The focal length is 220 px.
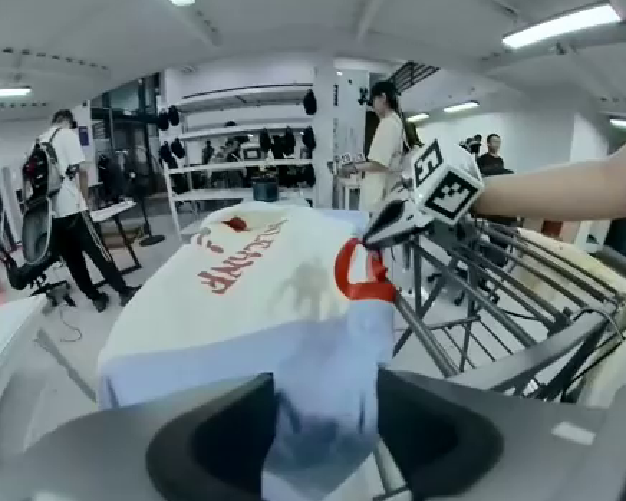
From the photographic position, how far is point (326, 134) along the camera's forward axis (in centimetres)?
284.2

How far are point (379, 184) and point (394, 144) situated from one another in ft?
0.83

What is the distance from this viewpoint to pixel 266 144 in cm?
238.7

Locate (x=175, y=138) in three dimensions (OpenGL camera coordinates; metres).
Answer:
(-1.694, 1.398, -2.305)

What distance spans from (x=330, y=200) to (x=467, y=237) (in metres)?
3.01

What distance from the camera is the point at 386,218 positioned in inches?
13.44

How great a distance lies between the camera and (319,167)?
3.00m

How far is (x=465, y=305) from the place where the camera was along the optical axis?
1.53 meters

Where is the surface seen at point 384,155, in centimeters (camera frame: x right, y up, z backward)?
(40.6, 55.7, -117.1)

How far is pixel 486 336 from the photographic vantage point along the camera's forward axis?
120.2cm

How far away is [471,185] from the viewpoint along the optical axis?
20.7 cm

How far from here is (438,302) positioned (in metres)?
1.59

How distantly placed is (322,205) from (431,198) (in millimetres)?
3037

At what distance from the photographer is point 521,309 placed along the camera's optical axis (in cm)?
141.4

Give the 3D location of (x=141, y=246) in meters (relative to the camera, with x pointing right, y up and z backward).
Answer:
(-2.600, 0.100, -2.832)
